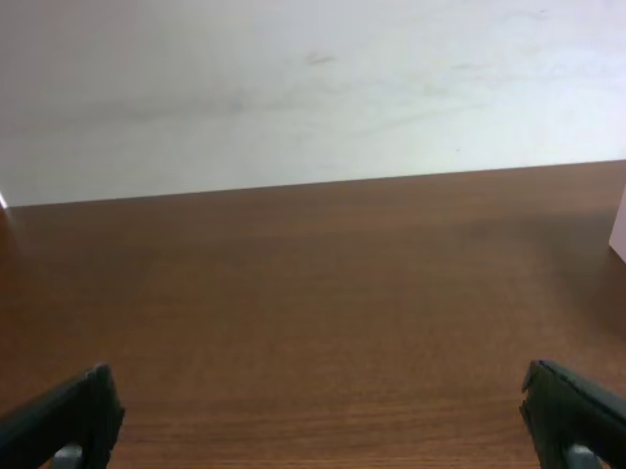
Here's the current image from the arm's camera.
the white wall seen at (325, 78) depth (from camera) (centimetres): 57
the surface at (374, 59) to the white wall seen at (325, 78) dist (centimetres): 7
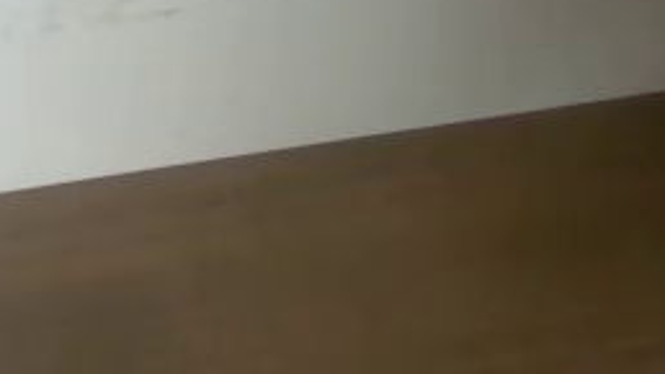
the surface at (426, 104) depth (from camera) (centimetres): 67
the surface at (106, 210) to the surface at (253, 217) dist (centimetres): 10
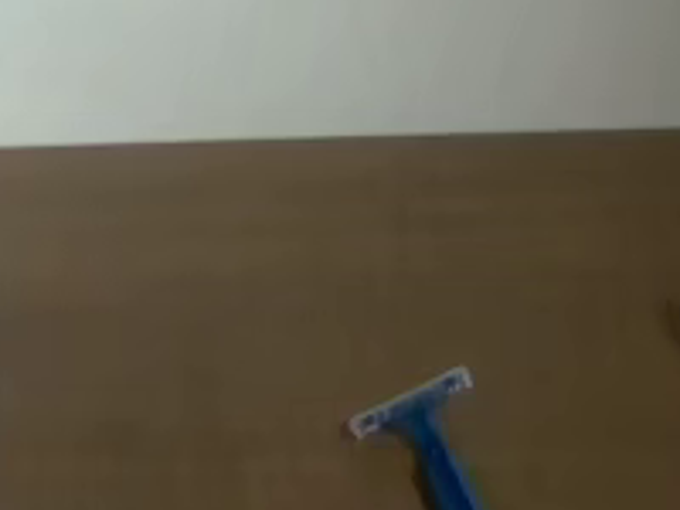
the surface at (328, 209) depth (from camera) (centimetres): 56
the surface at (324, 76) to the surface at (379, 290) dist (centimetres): 18
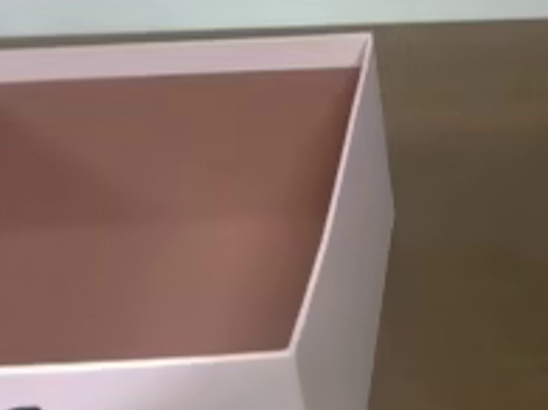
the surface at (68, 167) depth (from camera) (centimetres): 45
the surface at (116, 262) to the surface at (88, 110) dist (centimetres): 7
